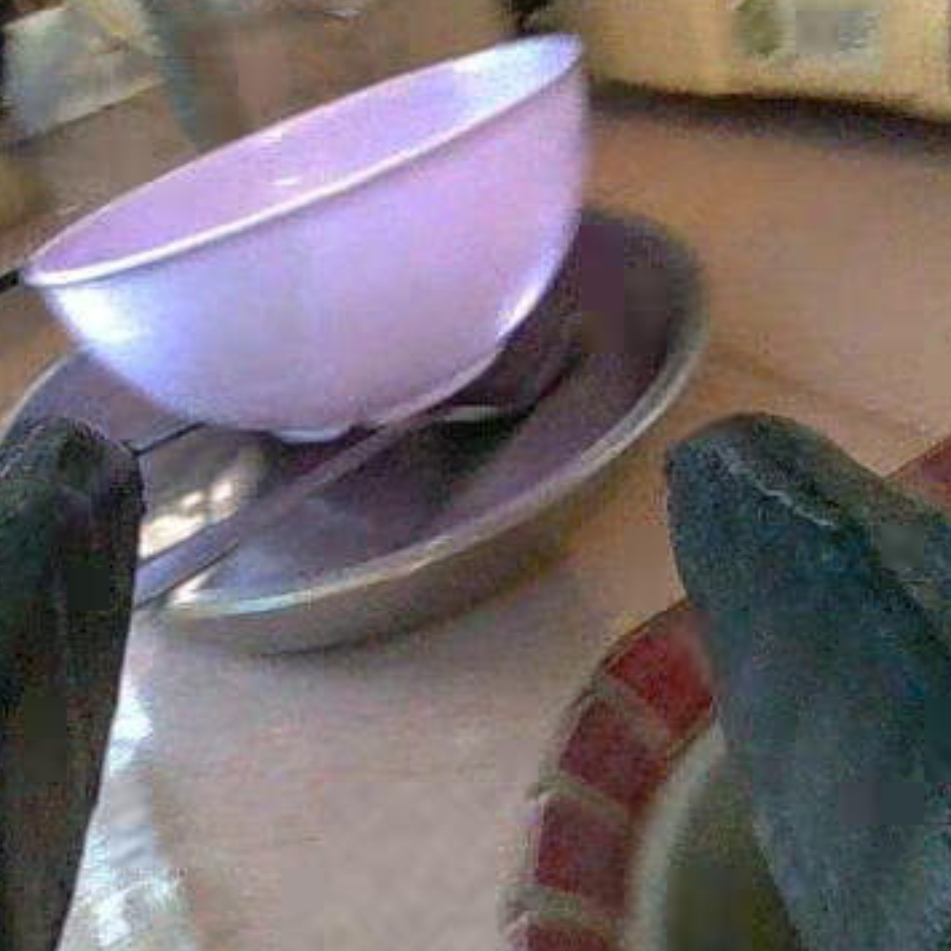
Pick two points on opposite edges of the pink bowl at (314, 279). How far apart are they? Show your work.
True size ≈ 11.2 cm
Edges: (105, 364), (582, 172)
Apparent size = √((582 − 105)² + (364 − 172)²) = 514 px
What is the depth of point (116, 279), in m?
0.21
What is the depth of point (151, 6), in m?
0.44
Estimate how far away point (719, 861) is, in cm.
17.5
